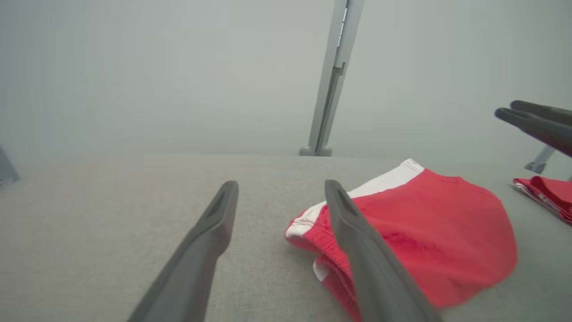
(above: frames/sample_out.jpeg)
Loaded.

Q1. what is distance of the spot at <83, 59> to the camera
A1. 51.6 cm

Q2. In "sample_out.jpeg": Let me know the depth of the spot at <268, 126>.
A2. 67.9 cm

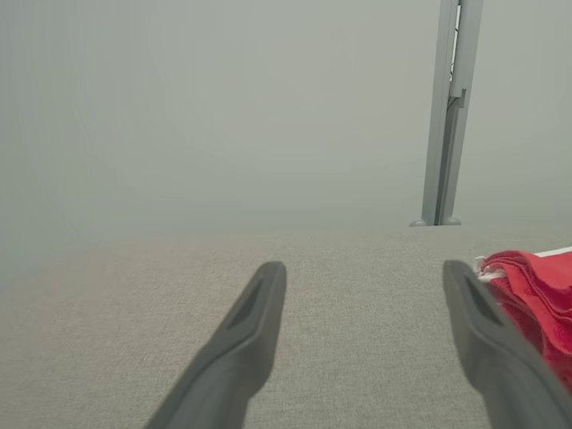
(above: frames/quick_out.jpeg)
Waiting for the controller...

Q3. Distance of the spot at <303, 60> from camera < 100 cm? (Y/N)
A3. Y

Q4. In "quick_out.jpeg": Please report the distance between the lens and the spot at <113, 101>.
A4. 76.6 cm

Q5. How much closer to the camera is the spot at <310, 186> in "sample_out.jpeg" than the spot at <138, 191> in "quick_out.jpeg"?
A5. 50.9 cm

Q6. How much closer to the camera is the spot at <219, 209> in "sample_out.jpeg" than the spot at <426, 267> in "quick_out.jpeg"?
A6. 28.5 cm

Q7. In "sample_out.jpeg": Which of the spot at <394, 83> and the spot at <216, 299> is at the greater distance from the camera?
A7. The spot at <394, 83>

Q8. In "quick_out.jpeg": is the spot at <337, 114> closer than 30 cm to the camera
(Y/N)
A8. N

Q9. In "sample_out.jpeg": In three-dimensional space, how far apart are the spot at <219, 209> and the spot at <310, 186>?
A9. 24.4 cm

